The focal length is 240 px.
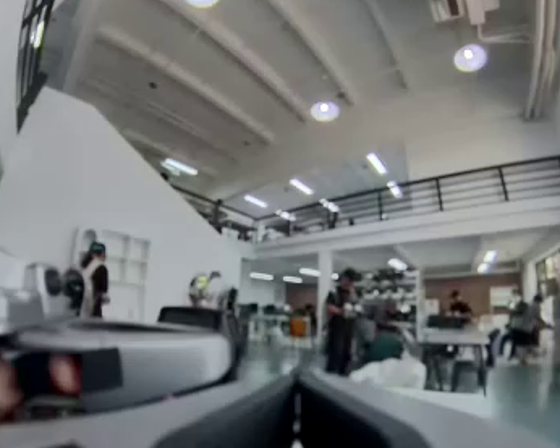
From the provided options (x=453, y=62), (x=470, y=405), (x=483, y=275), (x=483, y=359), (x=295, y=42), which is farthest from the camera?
(x=483, y=275)

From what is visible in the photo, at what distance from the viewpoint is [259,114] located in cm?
671.4

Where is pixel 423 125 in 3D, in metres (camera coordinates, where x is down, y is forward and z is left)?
(-2.284, 4.807, -3.127)

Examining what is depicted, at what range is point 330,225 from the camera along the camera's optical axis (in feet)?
20.411

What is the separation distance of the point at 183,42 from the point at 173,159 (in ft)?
13.304

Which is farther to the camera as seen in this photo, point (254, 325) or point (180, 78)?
point (254, 325)

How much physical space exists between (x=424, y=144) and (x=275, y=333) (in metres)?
6.320

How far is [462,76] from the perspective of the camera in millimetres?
4087

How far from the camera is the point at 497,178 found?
3558 millimetres

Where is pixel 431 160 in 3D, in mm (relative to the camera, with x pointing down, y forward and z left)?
(-1401, 4554, -3130)

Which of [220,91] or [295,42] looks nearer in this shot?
[295,42]

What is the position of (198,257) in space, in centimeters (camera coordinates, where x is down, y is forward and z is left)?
(54.9, 396.3, 137.5)

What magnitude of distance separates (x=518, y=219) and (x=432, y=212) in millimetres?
1529

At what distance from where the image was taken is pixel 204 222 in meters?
4.222

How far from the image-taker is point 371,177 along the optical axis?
24.843 feet

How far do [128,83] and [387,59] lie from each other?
6.104 m

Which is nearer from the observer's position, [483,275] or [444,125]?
[444,125]

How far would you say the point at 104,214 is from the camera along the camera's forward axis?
2835 mm

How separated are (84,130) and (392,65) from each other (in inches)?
230.54

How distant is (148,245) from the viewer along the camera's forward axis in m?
3.249

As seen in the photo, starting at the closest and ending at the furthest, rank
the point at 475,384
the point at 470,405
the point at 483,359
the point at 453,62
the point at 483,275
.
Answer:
the point at 470,405, the point at 483,359, the point at 475,384, the point at 453,62, the point at 483,275

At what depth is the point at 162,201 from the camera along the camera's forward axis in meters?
3.591

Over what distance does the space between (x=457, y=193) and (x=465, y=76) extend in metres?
2.651
